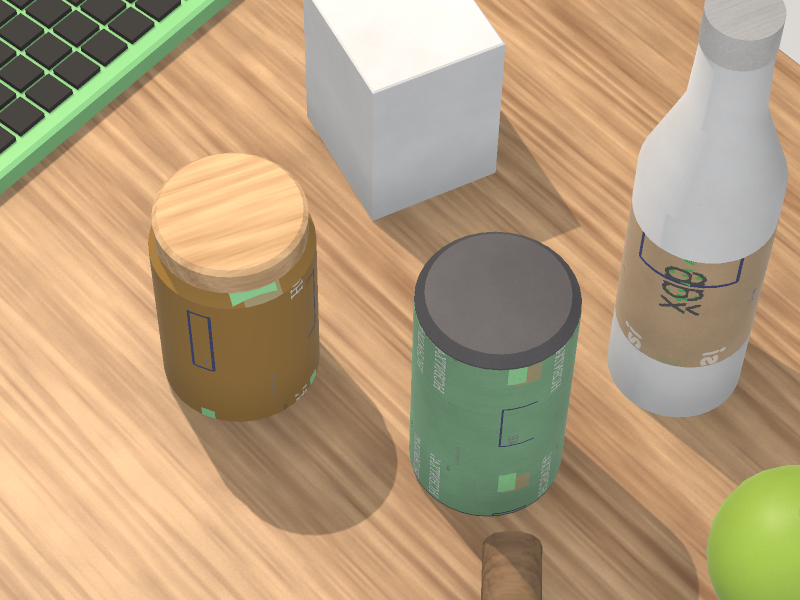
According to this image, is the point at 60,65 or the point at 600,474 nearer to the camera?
the point at 600,474

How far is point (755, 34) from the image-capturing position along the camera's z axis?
0.811m

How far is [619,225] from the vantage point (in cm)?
105.0

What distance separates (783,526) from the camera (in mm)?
882

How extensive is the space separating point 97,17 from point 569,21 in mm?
235

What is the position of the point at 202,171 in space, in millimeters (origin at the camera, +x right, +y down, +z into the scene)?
(-81, -53, 923)

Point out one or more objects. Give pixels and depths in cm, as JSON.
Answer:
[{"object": "box", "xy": [404, 95], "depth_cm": 98.6}, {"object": "jar", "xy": [235, 286], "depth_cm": 90.0}]

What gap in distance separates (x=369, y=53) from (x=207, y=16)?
0.514 ft

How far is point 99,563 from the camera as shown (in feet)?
3.096

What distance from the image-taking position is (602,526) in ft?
3.140

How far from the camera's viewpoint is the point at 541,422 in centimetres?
90.5

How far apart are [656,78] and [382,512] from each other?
280mm

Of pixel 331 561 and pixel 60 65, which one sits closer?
pixel 331 561

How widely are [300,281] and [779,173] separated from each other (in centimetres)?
19.8

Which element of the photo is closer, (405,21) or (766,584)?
(766,584)

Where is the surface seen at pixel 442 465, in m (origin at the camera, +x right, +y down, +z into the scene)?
(0.018, 0.069, 0.933)

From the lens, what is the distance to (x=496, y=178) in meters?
1.065

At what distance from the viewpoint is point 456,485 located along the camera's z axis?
93.9 centimetres
